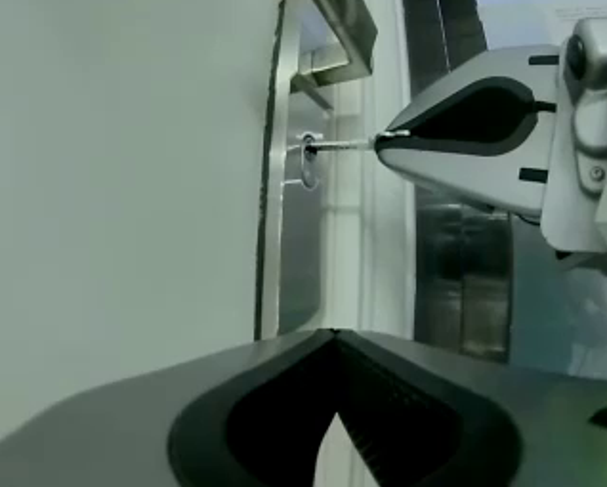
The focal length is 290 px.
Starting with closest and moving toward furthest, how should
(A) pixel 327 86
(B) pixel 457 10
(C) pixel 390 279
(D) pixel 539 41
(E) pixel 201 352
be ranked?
(E) pixel 201 352
(A) pixel 327 86
(C) pixel 390 279
(D) pixel 539 41
(B) pixel 457 10

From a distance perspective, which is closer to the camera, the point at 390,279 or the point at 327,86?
the point at 327,86

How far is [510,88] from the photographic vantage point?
0.108 meters

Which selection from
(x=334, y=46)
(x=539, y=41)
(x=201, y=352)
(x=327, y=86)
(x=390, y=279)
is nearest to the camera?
(x=201, y=352)

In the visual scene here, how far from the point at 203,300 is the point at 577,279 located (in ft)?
2.255

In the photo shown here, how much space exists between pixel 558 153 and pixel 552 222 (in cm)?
3.0

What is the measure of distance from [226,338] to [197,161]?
95 mm

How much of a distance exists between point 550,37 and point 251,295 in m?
0.840

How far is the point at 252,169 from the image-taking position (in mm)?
169

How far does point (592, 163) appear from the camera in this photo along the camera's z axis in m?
0.074

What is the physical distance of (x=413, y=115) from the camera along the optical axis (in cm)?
15.1

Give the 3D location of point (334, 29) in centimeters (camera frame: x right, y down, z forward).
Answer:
(1.6, -12.3, 13.6)

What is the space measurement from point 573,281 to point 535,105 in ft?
1.945

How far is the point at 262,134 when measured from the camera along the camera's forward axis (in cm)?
17.4

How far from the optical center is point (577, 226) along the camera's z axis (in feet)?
0.270

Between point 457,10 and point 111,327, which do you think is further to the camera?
point 457,10

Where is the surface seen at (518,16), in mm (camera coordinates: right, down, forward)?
(539, -554, 460)

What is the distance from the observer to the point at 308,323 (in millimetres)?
221

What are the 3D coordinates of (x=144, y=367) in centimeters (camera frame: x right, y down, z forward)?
(-6.7, 5.4, 11.5)

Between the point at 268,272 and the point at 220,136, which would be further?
the point at 268,272

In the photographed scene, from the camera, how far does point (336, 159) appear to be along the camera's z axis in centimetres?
23.7

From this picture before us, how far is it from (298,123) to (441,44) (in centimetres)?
51.7

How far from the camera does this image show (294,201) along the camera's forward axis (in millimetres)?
191
